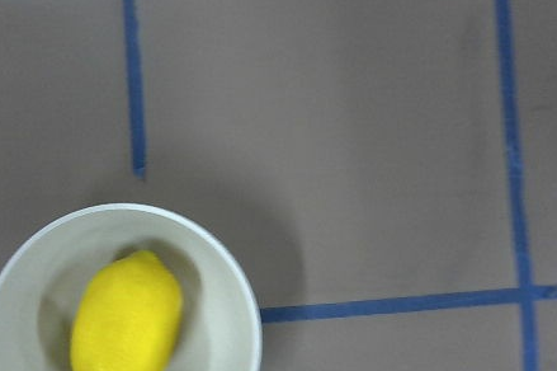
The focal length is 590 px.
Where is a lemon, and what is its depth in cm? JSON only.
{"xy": [128, 314], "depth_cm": 33.8}
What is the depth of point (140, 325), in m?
0.339
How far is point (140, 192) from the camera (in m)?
0.387
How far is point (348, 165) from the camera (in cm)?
38.3
